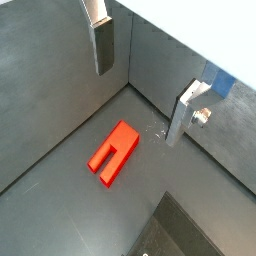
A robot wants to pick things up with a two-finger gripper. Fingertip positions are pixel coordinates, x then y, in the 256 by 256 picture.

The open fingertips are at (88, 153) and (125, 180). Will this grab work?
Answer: Yes

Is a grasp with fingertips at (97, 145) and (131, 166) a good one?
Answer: Yes

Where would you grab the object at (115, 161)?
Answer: [[101, 141], [129, 166]]

